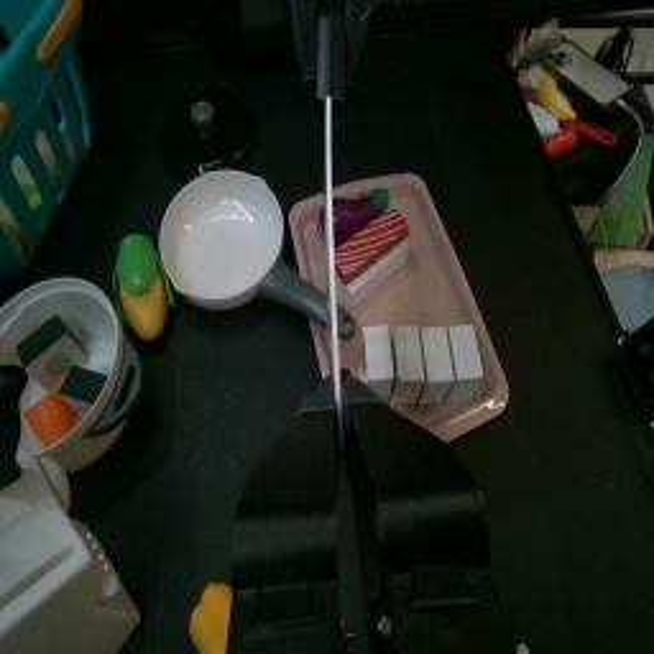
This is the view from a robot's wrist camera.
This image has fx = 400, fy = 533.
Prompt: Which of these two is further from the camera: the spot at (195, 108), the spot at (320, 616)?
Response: spot at (195, 108)

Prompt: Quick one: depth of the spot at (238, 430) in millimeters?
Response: 332

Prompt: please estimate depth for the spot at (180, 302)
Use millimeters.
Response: 382

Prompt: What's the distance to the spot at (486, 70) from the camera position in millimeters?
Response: 514

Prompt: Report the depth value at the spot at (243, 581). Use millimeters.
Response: 70

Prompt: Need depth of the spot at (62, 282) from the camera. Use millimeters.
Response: 330

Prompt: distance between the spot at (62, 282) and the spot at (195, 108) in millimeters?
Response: 215

